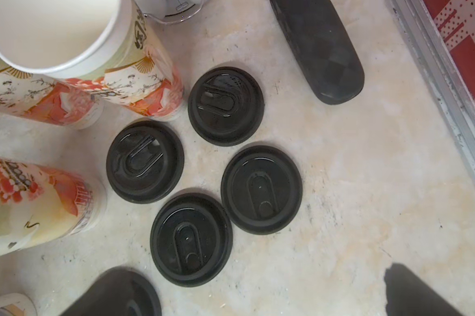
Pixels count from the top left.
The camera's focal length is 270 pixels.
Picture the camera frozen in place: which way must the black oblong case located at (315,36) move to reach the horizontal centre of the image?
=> left
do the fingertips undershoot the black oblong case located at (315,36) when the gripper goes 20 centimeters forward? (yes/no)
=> Yes.
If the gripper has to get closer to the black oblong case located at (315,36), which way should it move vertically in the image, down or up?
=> up
